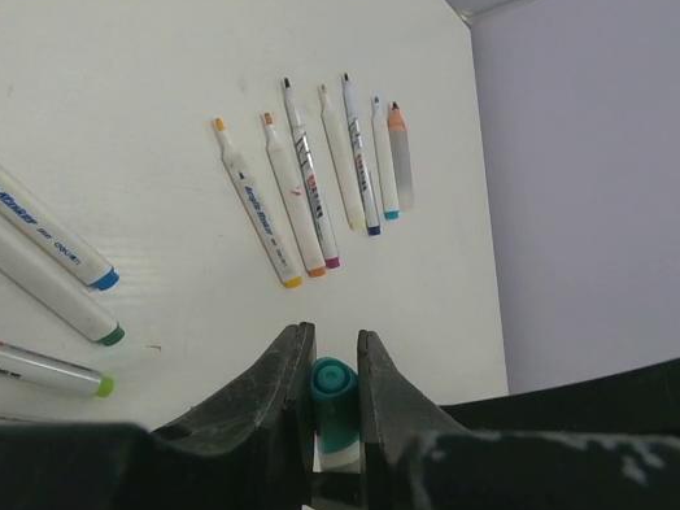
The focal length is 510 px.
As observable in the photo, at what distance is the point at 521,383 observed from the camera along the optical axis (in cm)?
76.6

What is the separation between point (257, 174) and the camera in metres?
0.320

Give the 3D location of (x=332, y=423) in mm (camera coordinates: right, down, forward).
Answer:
(-2, 43, 129)

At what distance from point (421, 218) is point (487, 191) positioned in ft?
1.042

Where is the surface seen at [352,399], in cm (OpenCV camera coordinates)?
(0.3, 3.6, 12.6)

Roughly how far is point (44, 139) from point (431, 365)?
0.402 metres

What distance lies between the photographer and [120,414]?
222 mm

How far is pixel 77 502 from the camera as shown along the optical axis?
31 millimetres

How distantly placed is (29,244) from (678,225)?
2.380ft

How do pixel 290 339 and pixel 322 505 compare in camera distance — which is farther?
pixel 322 505

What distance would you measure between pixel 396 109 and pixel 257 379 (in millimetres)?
428

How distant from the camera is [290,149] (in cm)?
35.4

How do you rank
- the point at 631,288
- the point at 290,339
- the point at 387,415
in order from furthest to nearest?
1. the point at 631,288
2. the point at 290,339
3. the point at 387,415

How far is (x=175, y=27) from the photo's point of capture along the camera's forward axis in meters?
0.280

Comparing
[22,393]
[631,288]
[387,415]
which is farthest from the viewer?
[631,288]

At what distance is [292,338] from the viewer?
12.9 centimetres

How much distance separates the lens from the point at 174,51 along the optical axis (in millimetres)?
277

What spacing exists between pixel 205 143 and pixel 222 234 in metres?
0.051

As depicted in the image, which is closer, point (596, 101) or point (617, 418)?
point (617, 418)

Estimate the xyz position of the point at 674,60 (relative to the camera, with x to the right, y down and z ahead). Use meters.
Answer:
(0.438, -0.255, 0.661)

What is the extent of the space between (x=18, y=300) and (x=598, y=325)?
712 millimetres

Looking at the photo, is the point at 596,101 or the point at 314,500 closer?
the point at 314,500

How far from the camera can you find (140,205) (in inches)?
9.70
